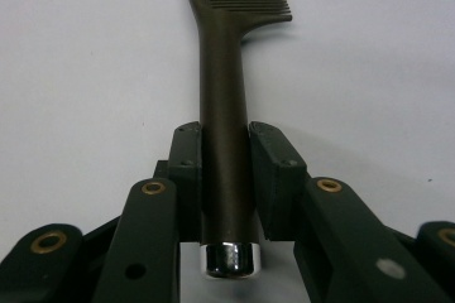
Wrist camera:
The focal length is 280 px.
(1) How far away from the viewer does the shiny metal cap sit? Report lengths in inches.
Solution: 2.9 inches.
(2) What is the maximum extent of the shiny metal cap? Report lengths in inches.
Solution: 0.6 inches.
